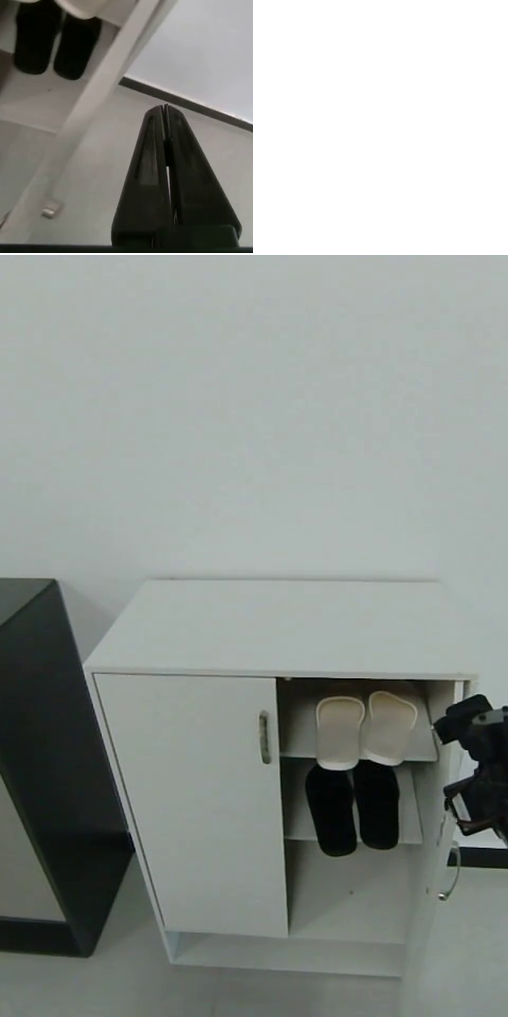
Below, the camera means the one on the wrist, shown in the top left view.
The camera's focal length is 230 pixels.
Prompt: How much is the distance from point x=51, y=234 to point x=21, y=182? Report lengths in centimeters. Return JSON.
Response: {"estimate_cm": 18.9}

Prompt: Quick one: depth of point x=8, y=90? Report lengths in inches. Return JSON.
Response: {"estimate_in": 27.7}

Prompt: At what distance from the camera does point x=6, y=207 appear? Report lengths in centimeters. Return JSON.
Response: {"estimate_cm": 74.1}

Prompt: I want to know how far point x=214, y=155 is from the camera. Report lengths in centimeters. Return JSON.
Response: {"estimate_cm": 97.6}

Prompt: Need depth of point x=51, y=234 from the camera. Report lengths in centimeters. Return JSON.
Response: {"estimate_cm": 75.0}

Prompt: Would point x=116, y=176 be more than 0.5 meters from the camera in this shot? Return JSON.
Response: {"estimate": true}

